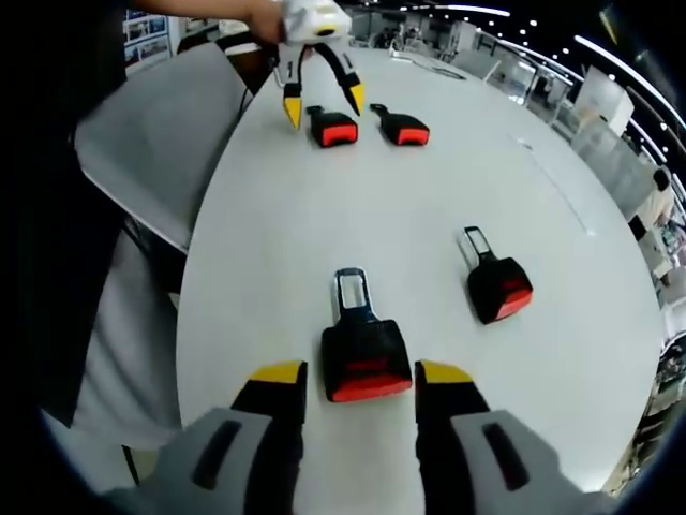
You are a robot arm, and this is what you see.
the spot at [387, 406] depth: 13 cm
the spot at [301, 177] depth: 23 cm
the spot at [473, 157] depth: 28 cm
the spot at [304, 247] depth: 18 cm
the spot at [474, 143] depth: 31 cm
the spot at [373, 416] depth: 12 cm
